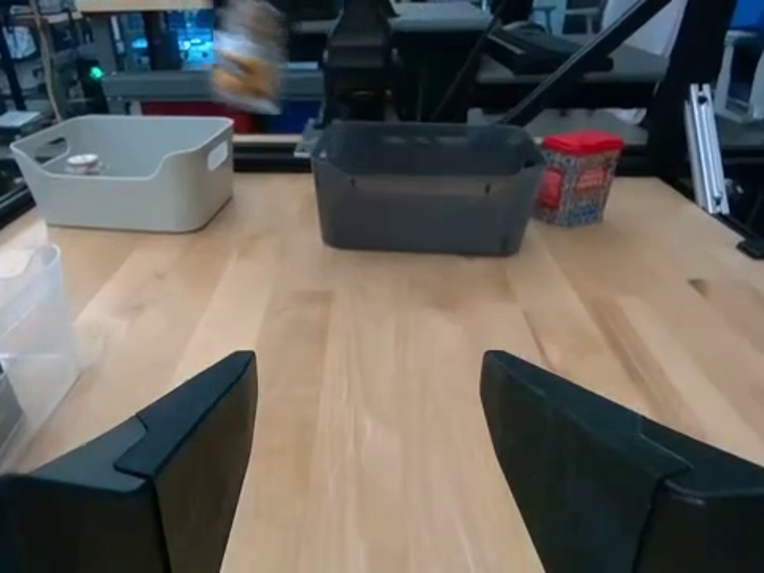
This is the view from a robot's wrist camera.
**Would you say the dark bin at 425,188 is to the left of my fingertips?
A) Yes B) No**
B)

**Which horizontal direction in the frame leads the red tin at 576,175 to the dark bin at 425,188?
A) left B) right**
A)

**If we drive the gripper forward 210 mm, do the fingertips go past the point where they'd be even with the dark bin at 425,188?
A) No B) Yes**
A)

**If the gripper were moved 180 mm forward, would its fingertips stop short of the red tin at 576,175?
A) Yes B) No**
A)

